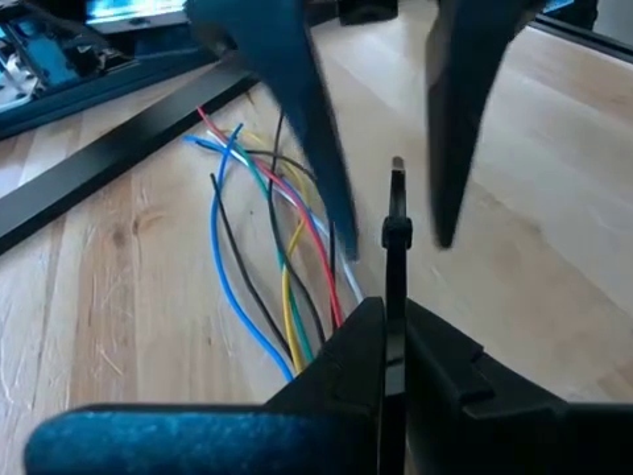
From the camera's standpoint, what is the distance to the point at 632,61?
250 millimetres

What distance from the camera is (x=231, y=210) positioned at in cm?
24.7

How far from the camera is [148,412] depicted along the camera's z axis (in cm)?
3.5

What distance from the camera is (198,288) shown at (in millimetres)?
209

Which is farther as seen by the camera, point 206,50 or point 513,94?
point 206,50

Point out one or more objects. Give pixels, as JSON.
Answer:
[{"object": "black zip tie", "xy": [397, 230]}]

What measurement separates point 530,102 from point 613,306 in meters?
0.149

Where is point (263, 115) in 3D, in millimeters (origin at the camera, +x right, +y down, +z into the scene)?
(-39, -90, 320)

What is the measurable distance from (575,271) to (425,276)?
0.059 metres

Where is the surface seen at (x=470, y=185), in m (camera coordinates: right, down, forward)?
(0.078, -0.026, 0.211)

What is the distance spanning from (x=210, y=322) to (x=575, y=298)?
0.150 m

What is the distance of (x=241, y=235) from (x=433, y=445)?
0.172 metres

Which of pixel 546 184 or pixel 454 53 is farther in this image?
pixel 546 184

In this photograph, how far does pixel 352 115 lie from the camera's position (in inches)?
11.39

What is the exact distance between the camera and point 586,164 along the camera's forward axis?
0.200m

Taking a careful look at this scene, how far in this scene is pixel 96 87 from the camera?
16.08 inches

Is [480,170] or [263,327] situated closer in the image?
[263,327]

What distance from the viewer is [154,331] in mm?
196
